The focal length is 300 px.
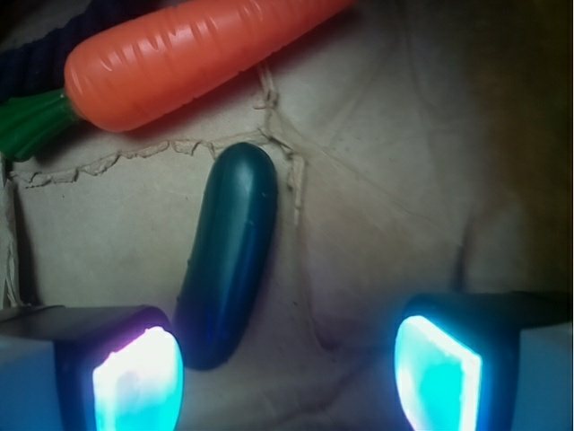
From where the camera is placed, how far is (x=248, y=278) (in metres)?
0.091

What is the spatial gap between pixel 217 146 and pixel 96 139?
1.80 inches

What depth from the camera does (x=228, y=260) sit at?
0.089 meters

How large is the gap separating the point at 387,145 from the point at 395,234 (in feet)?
0.105

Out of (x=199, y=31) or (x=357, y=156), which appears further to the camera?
(x=357, y=156)

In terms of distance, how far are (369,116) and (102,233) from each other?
0.347 ft

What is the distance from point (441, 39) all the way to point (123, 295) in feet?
0.477

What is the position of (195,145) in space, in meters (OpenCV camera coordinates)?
(-0.028, -0.027, 0.107)

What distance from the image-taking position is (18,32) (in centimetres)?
10.5

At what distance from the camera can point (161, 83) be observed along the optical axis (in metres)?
0.084

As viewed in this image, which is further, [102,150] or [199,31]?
[102,150]

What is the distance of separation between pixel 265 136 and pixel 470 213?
0.078 m

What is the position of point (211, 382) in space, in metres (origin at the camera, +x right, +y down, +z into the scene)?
(-0.022, 0.058, 0.104)

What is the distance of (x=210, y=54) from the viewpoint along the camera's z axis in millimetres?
83

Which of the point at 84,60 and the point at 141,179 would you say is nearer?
the point at 84,60

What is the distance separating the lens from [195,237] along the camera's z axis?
106 mm

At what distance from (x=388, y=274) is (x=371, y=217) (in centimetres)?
2.1

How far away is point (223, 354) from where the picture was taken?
89 millimetres

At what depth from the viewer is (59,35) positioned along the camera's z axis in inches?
3.57

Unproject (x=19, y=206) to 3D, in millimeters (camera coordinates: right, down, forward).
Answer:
(-97, -5, 105)

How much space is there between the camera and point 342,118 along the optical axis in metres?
0.106
